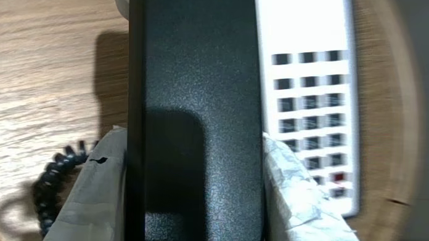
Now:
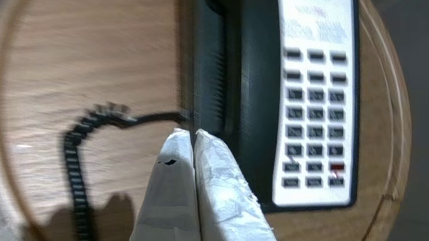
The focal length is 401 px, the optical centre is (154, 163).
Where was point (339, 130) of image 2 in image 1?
[337, 136]
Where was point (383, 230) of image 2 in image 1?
[386, 237]
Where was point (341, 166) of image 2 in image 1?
[341, 176]
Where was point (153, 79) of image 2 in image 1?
hidden
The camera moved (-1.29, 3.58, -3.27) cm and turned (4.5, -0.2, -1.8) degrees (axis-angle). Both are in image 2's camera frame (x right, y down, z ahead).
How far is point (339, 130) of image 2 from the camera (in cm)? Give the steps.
In image 1: (337, 136)
Lens distortion: small
With the camera's turn undone = (337, 136) rotated by (-4.5, 0.2, 1.8) degrees = (339, 173)
Disparity in y = 173 - 130 = 43 px
Pixels from centre = 173 - 163 = 10 px
Depth = (focal length × move down - pixels from centre × move ahead) / disparity = (401 × 3.58 - 10 × (-3.27)) / 43 = (1435.58 - (-32.7)) / 43 = 1468.28 / 43 = 34.1 cm
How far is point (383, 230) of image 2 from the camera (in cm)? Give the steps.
In image 1: (386, 237)
Lens distortion: small
With the camera's turn undone = (386, 237) rotated by (-4.5, 0.2, 1.8) degrees = (389, 278)
Disparity in y = 278 - 230 = 48 px
Pixels from centre = 278 - 163 = 115 px
Depth = (focal length × move down - pixels from centre × move ahead) / disparity = (401 × 3.58 - 115 × (-3.27)) / 48 = (1435.58 - (-376.05)) / 48 = 1811.63 / 48 = 37.7 cm
